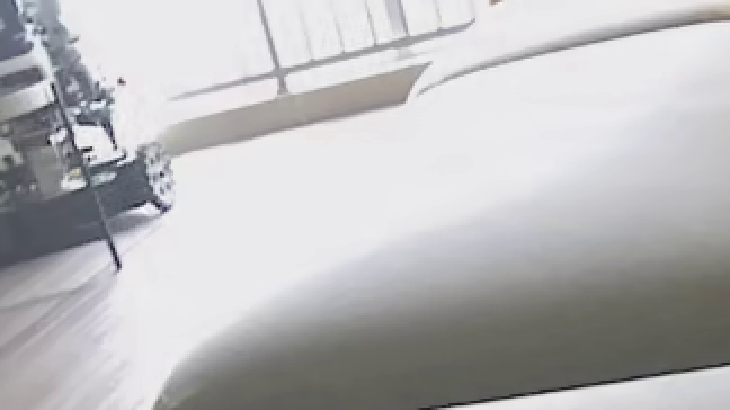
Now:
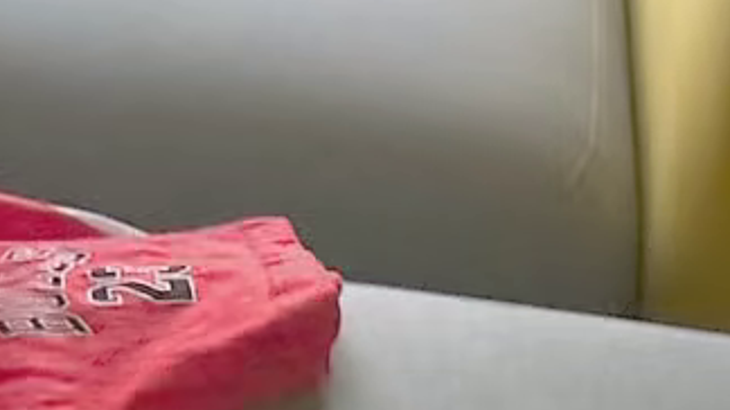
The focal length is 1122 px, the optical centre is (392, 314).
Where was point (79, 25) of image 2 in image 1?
[495, 265]
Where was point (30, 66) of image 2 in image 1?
[473, 297]
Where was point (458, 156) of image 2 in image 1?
out of view
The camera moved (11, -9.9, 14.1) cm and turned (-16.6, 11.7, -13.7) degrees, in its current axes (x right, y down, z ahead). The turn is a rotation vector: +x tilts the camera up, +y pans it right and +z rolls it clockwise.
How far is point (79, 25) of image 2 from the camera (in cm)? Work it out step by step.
Match in image 1: (495, 265)
Lens distortion: small
With the camera's turn undone = (495, 265) rotated by (16.6, -11.7, 13.7) degrees = (315, -73)
Shift in x = 315 - 79 = 236 px
Pixels from centre = 315 - 392 = -77 px
Depth = (focal length * move right - pixels from centre * move ahead) / shift = (1122 * 11 - (-77) * 14.1) / 236 = (12342 - (-1085.7)) / 236 = 13427.7 / 236 = 56.9 cm
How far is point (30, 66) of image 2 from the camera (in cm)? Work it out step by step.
Match in image 1: (473, 297)
Lens distortion: small
With the camera's turn undone = (473, 297) rotated by (16.6, -11.7, 13.7) degrees = (284, -45)
Shift in x = 284 - 30 = 254 px
Pixels from centre = 284 - 392 = -108 px
Depth = (focal length * move right - pixels from centre * move ahead) / shift = (1122 * 11 - (-108) * 14.1) / 254 = (12342 - (-1522.8)) / 254 = 13864.8 / 254 = 54.6 cm
